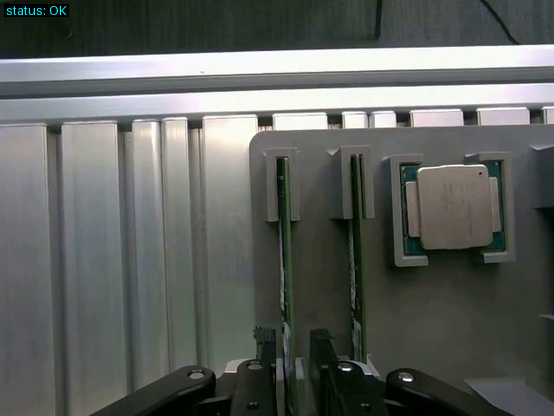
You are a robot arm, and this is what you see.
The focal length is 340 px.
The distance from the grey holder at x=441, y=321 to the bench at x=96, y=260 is 19.5 centimeters.
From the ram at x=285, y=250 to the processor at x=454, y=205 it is 9.0 centimeters.
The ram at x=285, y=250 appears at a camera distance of 16.7 centimeters.
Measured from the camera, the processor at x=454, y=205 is 17.3 centimeters away.
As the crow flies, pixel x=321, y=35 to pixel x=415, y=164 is 101.8 centimeters.
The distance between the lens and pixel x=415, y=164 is 17.9 centimeters.
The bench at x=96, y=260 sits 19.1 centimeters from the camera.
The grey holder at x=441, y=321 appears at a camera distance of 18.6 centimeters.
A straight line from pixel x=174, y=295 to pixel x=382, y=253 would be 11.8 centimeters long.
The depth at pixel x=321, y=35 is 105.1 centimeters.
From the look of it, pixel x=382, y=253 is 18.5 centimeters from the camera.
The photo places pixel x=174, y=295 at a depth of 19.2 centimeters.
